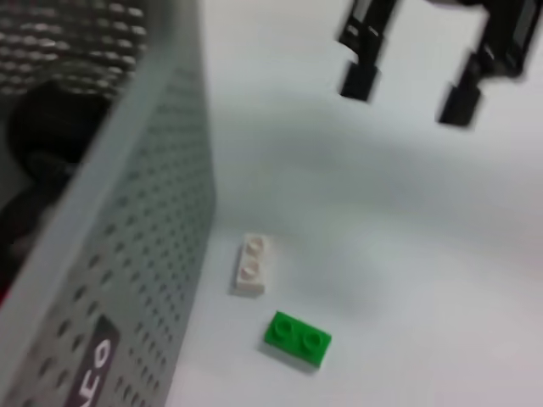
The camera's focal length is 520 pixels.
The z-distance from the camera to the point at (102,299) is 15 cm.
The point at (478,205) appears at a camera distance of 31 cm.
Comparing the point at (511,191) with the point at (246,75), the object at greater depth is the point at (246,75).
